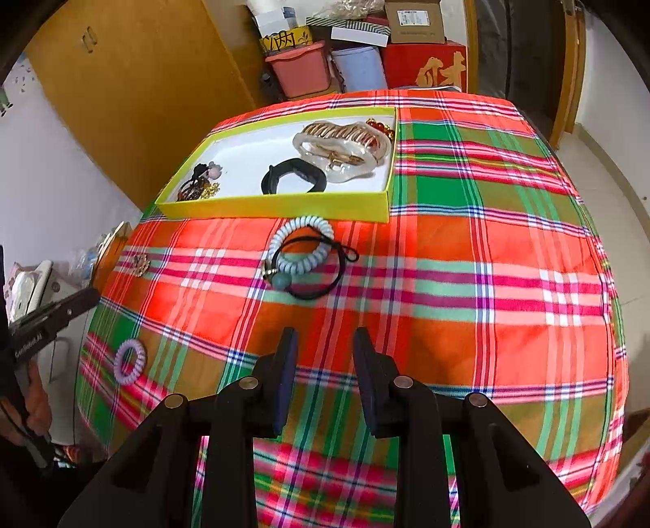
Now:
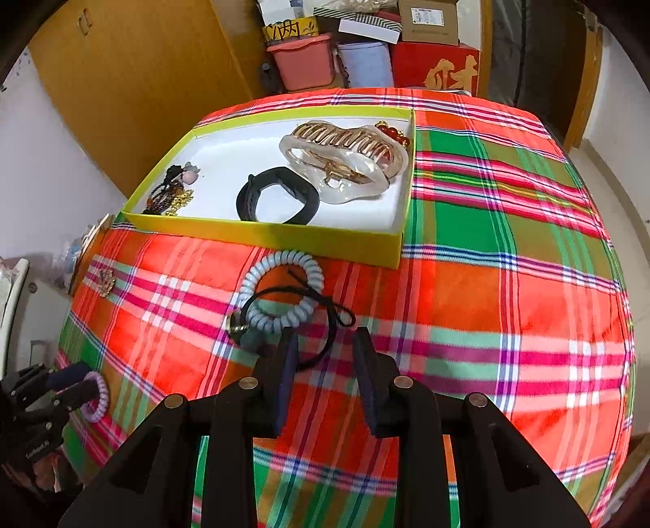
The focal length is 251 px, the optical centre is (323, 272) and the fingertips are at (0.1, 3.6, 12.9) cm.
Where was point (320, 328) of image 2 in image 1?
[332, 267]
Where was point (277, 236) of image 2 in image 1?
[296, 206]
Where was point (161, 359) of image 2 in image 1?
[200, 312]
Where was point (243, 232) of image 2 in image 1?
[268, 206]
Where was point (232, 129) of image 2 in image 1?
[247, 133]
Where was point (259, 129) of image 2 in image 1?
[270, 132]
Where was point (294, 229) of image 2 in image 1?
[309, 197]
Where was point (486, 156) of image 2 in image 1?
[460, 138]
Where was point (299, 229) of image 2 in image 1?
[313, 197]
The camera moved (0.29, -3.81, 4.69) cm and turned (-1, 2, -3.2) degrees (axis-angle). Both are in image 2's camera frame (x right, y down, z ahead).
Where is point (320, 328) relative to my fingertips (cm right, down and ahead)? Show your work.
Match in image 1: (332, 267)
Lens distortion: small
Corrected for the turn = (332, 267) rotated by (1, -2, 3.2) degrees = (324, 263)
Shift in y = 263 - 328 = -65 px
Pixels from centre = 263 - 272 = -9 px
Depth = (focal length * move down - pixels from centre * move ahead) / shift = (251 * (-3.81) - (-9) * 4.69) / (-65) = (-956.31 - (-42.21)) / (-65) = -914.1 / (-65) = 14.1 cm
Right of the camera = (x - centre x) * depth / focal length = (320 - 323) * 14.1 / 251 = -0.2 cm
Down from the camera = (y - centre y) * depth / focal length = (328 - 272) * 14.1 / 251 = 3.1 cm
Offset = (right, down, depth) - fingertips = (-0.2, 3.1, 14.1) - (0.1, 3.6, 12.9) = (-0.3, -0.5, 1.2) cm
If I closed now, would that point be between the fingertips? maybe
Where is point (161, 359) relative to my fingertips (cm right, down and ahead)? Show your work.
Match in image 1: (200, 312)
Lens distortion: too large to triangulate
Estimated depth ~ 14.5 cm
Right of the camera ~ -11.7 cm
Down from the camera ~ 6.3 cm
Offset = (right, down, depth) - fingertips = (-11.7, 6.3, 14.5) - (0.1, 3.6, 12.9) = (-11.8, 2.7, 1.6) cm
If I closed now, would that point be between the fingertips? no
